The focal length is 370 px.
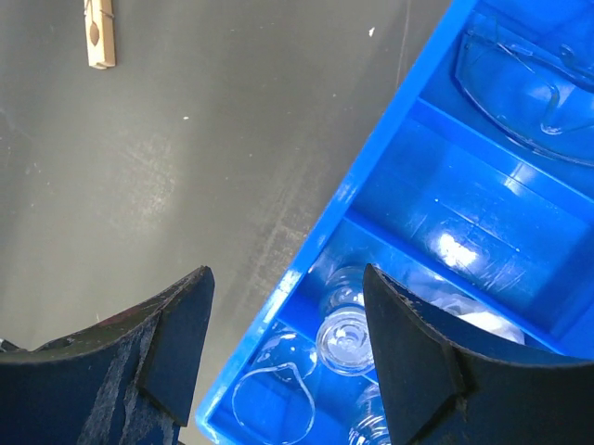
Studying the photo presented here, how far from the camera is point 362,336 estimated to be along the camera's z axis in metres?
0.205

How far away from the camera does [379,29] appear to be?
0.265 meters

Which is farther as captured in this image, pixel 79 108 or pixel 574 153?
pixel 79 108

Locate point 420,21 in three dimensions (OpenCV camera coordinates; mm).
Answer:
(89, -147, 259)

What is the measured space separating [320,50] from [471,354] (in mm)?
260

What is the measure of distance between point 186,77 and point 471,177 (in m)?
0.237

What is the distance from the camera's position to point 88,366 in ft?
0.191

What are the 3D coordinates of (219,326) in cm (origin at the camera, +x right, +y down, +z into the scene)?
(-6.9, 9.0, 32.4)

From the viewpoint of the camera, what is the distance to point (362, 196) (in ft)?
0.918

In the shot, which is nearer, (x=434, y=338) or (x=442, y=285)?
(x=434, y=338)

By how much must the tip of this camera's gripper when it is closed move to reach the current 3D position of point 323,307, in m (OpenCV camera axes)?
(0.023, 0.039, 0.114)

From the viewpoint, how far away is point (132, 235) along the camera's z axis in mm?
326

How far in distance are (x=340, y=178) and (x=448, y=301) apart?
0.122m

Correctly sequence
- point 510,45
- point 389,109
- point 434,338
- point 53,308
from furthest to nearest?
1. point 53,308
2. point 510,45
3. point 389,109
4. point 434,338

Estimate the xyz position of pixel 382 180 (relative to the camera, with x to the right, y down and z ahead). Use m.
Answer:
(0.065, -0.034, 0.275)

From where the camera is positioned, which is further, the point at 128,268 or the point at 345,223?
the point at 128,268

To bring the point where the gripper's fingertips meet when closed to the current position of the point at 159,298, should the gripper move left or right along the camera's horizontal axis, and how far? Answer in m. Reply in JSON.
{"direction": "left", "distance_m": 0.037}

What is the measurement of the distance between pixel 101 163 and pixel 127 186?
3.2cm

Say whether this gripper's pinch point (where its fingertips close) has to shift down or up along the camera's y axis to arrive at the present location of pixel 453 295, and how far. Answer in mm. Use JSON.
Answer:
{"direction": "down", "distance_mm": 31}

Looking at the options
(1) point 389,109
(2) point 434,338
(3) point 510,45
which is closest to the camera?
(2) point 434,338

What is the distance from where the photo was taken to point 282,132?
0.945ft

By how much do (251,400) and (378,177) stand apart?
0.646 ft

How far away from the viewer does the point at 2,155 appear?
338mm

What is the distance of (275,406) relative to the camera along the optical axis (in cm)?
28.7

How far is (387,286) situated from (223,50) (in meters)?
0.248

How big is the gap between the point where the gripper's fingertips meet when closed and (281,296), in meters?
0.071

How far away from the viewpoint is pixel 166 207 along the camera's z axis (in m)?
0.316
